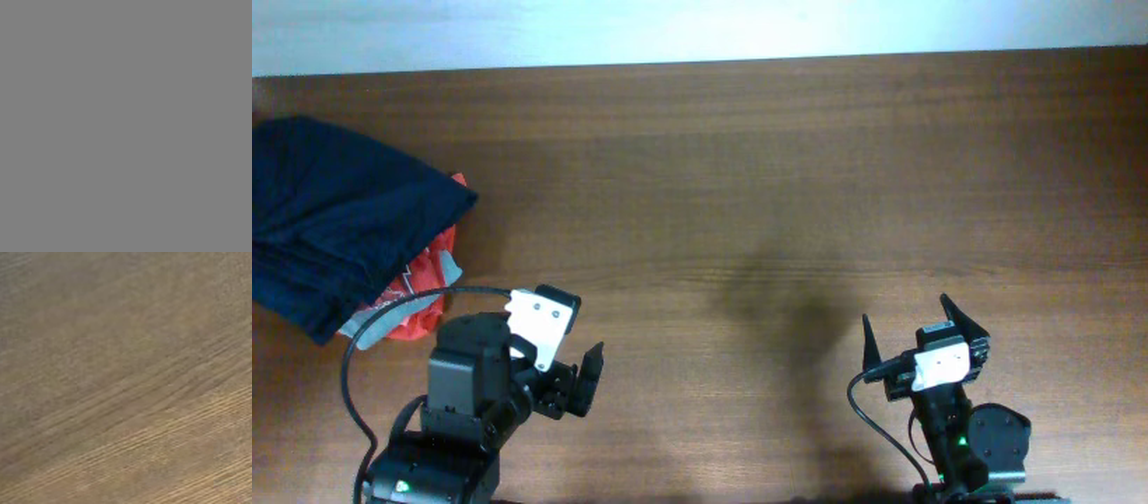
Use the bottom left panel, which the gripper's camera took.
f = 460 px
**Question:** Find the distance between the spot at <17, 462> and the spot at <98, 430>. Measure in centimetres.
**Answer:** Around 6.0 centimetres.

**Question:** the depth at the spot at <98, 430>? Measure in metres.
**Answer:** Around 0.333 metres.

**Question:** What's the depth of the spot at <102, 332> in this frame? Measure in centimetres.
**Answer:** Around 36.6 centimetres.

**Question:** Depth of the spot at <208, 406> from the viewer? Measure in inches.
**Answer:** Around 12.6 inches.

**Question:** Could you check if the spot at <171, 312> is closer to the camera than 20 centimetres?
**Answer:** No.

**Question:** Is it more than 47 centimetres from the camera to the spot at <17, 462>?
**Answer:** No.

